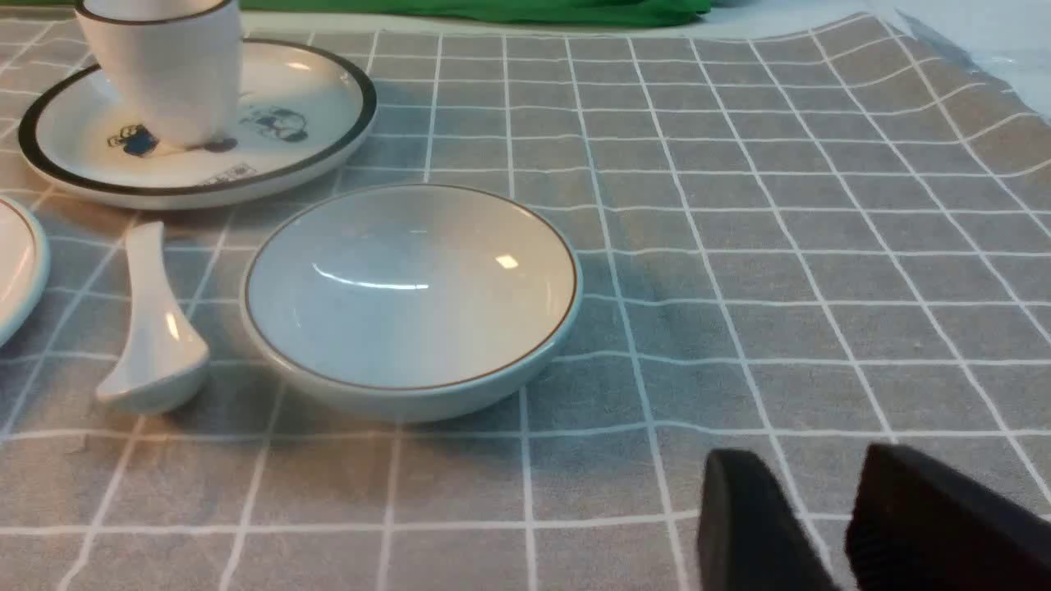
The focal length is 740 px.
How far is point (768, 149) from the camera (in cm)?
43.3
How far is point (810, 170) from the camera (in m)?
0.416
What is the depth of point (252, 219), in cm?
36.6
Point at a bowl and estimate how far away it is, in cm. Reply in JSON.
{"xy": [410, 296], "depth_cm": 32.4}
